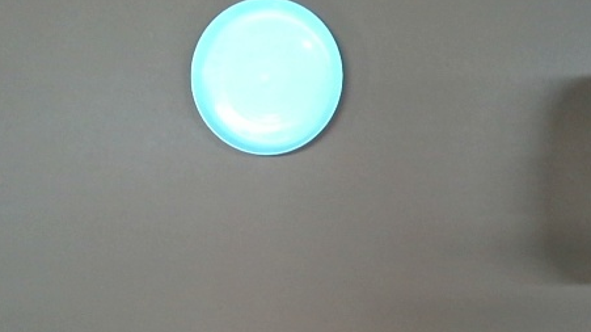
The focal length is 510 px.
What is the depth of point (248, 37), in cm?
61.7
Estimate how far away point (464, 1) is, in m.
0.61
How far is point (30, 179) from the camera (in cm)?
66.3
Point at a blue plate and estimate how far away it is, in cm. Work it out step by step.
Position in the image: (266, 59)
Edge pixels: (191, 76), (342, 76)
Size in pixels = 342 − 191 = 151 px
True size ≈ 18.4 cm
Depth = focal length × true size / size in pixels = 510 × 18.4 / 151 = 62.1 cm
